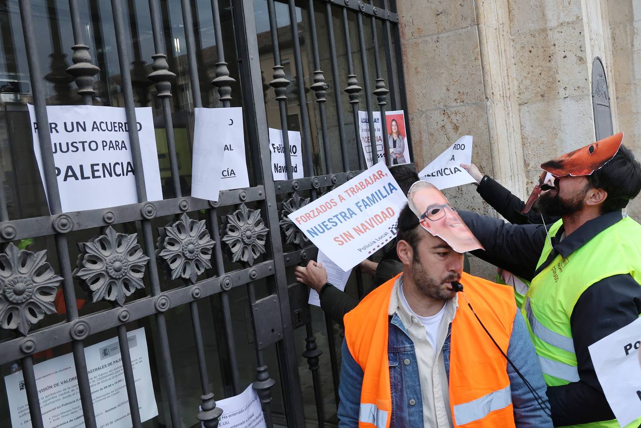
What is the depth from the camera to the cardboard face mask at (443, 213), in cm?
209.8
